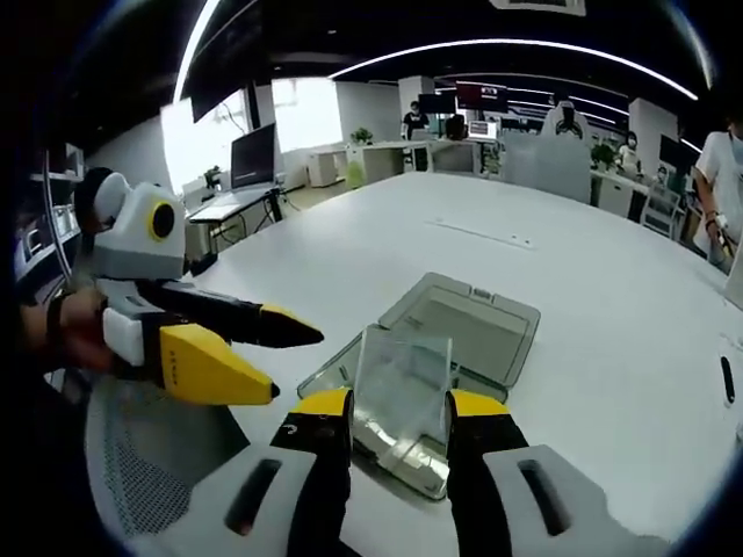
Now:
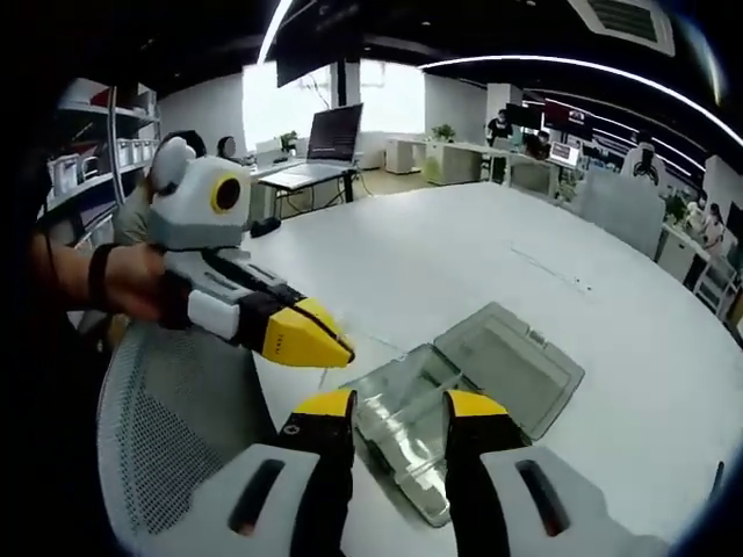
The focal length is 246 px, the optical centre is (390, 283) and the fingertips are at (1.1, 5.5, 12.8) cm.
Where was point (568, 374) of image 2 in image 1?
[524, 319]
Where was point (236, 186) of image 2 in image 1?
[170, 212]
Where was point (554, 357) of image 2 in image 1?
[505, 308]
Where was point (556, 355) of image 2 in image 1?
[507, 305]
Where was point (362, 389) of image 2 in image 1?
[325, 384]
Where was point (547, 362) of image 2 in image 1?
[500, 314]
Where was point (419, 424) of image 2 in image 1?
[389, 408]
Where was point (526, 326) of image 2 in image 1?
[467, 286]
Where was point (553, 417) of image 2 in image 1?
[521, 362]
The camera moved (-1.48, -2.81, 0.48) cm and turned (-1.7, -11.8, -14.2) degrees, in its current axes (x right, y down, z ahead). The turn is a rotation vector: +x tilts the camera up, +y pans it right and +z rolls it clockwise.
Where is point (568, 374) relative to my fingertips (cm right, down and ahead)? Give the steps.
Same point in image 1: (524, 319)
Lens distortion: too large to triangulate
Depth: about 22.1 cm
Right of the camera: about 21.2 cm
Down from the camera: about 10.8 cm
From the fingertips = (right, down, depth) - fingertips = (21.2, 10.8, 22.1) - (1.1, 5.5, 12.8) = (20.1, 5.3, 9.3) cm
Between the fingers? no
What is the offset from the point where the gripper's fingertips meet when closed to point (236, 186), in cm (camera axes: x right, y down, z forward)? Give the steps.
Same point in image 1: (170, 212)
Lens distortion: too large to triangulate
Depth: about 13.4 cm
Right of the camera: about -10.6 cm
Down from the camera: about -6.7 cm
From the fingertips = (right, down, depth) - fingertips = (-10.6, -6.7, 13.4) - (1.1, 5.5, 12.8) = (-11.7, -12.2, 0.6) cm
Between the fingers? no
